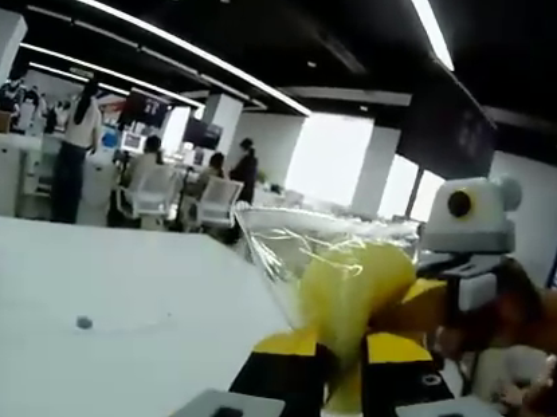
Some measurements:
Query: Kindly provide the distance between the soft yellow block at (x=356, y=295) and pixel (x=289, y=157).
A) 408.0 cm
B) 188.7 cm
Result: A
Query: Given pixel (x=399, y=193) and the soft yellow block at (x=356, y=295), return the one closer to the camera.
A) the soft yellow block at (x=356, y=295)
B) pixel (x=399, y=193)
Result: A
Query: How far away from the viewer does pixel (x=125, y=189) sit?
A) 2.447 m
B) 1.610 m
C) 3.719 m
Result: A
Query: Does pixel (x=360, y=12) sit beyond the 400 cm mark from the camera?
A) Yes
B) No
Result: B
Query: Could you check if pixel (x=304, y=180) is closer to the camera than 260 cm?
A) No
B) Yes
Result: A
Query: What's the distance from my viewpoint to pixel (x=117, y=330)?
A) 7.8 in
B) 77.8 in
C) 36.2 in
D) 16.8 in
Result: D
